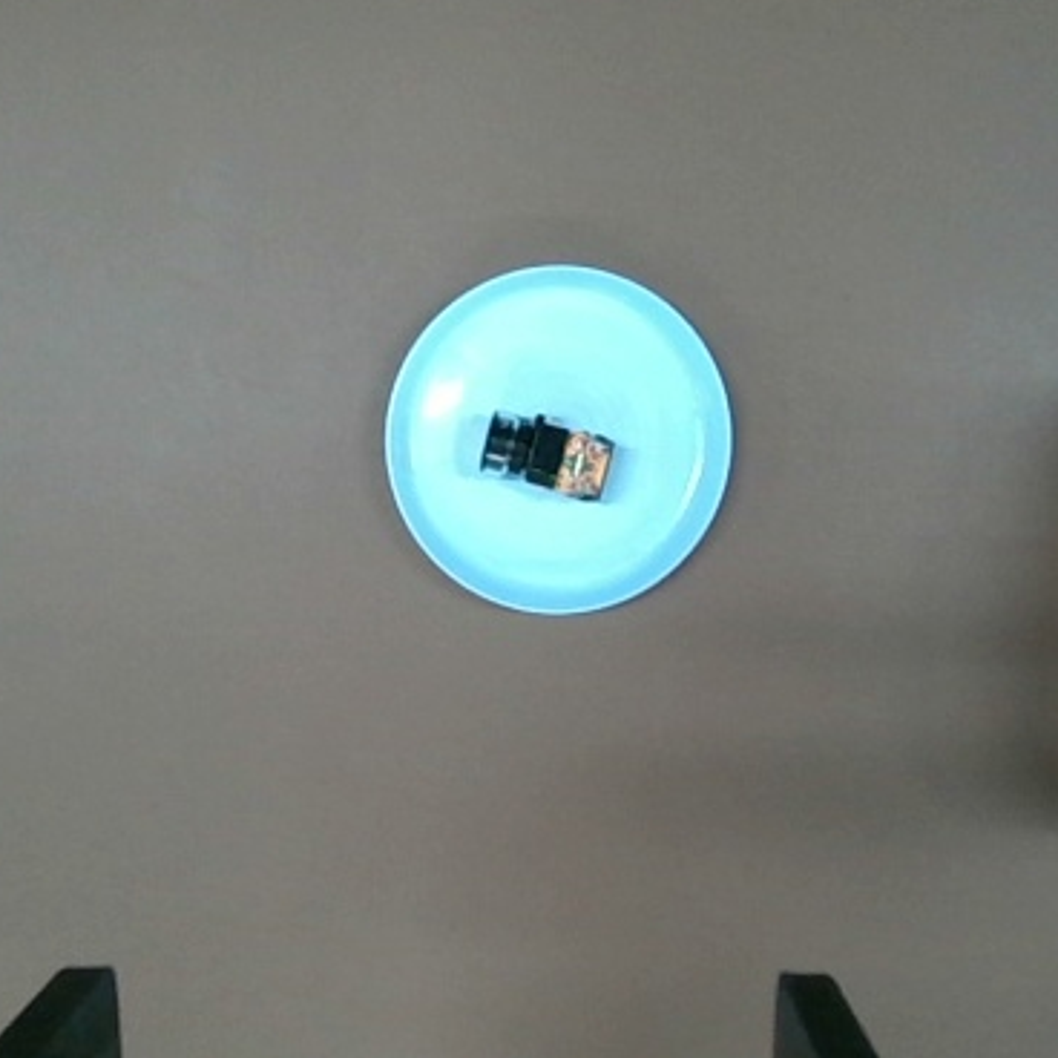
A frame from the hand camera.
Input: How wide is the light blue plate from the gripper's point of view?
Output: about 18.7 cm
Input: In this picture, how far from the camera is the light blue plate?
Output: about 60.5 cm
